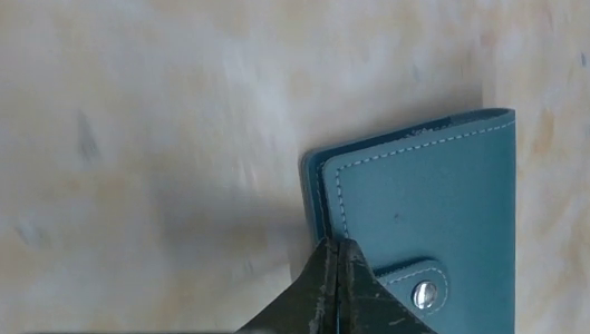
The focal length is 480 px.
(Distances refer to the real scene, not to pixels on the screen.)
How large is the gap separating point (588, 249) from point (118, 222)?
0.225 metres

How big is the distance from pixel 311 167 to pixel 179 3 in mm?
57

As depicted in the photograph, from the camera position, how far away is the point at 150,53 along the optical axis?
122 mm

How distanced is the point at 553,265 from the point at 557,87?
0.087 meters

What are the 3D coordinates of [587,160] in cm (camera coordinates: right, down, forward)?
(13.9, -0.3, 21.7)

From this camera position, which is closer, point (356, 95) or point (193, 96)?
point (193, 96)

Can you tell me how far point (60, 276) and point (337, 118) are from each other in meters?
0.087

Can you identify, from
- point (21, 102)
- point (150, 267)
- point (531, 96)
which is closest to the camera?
point (21, 102)

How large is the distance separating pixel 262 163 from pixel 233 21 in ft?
0.129

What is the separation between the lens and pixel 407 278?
152mm

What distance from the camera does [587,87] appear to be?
205 mm

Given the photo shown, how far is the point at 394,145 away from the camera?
146 millimetres

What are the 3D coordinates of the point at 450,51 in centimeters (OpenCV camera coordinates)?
(5.4, -4.0, 16.5)

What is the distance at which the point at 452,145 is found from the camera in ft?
0.495

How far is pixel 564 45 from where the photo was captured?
0.193m

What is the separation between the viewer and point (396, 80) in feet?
0.516

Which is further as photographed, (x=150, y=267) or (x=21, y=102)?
(x=150, y=267)

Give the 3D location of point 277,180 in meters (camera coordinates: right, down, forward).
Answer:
(-0.005, 0.004, 0.145)

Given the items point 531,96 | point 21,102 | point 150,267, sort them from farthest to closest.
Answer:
point 531,96
point 150,267
point 21,102

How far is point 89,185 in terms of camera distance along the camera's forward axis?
122 millimetres

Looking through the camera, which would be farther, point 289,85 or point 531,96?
point 531,96

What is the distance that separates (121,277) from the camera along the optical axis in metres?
0.130

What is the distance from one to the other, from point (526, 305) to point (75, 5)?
21.7 centimetres
